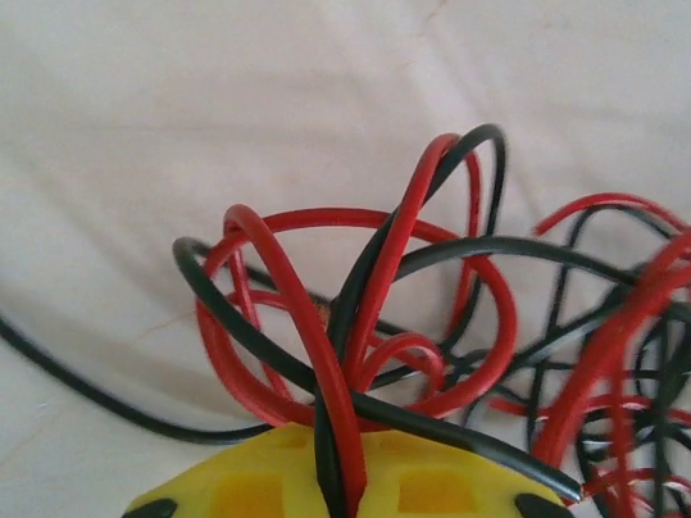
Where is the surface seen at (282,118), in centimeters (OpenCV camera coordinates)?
(-1.7, -3.7, 13.4)

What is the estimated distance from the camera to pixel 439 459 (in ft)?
0.242

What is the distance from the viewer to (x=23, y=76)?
10.9 centimetres

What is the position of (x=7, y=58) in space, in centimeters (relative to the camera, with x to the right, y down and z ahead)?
(-7.4, -4.4, 10.8)

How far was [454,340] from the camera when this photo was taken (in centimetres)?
14.6

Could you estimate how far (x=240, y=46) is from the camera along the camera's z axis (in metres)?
0.131

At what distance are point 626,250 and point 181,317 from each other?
15.7 centimetres

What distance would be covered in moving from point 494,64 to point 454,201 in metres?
0.051

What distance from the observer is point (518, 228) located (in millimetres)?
164

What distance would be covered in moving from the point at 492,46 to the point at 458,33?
0.014m

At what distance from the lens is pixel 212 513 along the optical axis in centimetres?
6.2

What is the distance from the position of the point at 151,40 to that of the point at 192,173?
0.034m

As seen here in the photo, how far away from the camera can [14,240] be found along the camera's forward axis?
10.5 centimetres

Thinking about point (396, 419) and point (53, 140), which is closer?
point (396, 419)

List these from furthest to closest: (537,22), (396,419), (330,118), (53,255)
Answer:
(537,22), (330,118), (53,255), (396,419)

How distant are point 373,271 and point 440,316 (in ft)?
0.239

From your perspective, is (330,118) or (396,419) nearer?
(396,419)

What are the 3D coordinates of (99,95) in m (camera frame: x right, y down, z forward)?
(-0.057, -0.038, 0.115)

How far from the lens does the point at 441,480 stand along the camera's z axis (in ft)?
0.234

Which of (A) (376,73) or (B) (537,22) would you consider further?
(B) (537,22)

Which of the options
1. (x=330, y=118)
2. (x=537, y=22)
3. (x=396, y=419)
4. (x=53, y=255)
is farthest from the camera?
(x=537, y=22)

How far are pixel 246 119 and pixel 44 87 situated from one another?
46mm

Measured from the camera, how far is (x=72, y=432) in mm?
106
